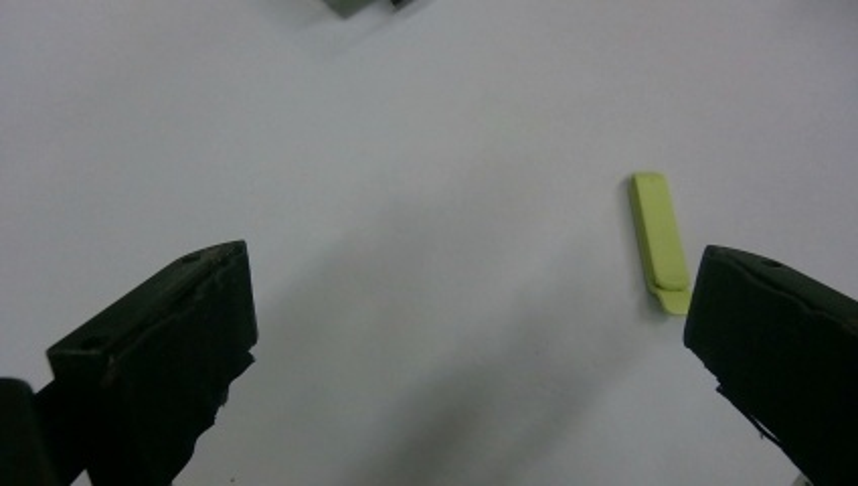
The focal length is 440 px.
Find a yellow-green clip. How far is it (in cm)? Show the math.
Position in the image: (662, 256)
Edge pixels: (641, 248), (678, 240)
Apparent span = sqrt((678 - 641)**2 + (248 - 240)**2) = 38 px
Real span ~ 1.5 cm
Depth = focal length * real span / apparent span = 440 * 1.5 / 38 = 17.4 cm
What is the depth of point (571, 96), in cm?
22.6
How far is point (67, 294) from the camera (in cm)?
19.3
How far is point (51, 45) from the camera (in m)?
0.248
